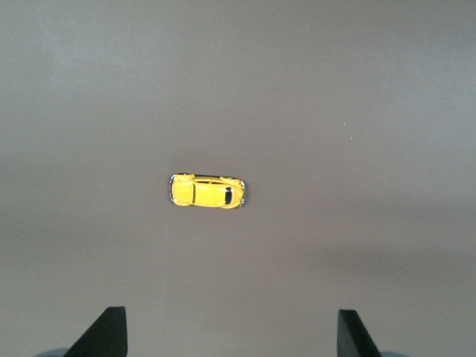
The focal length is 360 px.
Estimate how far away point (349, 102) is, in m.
0.518
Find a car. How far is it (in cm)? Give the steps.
Location: (197, 190)
Endpoints: (169, 188), (245, 193)
Size in the image = √((245 − 169)² + (193 − 188)²) = 76 px
True size ≈ 11.1 cm
Distance from the camera = focal length × true size ÷ size in the image = 360 × 11.1 ÷ 76 = 52.6 cm
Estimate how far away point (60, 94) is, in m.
0.517
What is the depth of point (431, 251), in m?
0.562
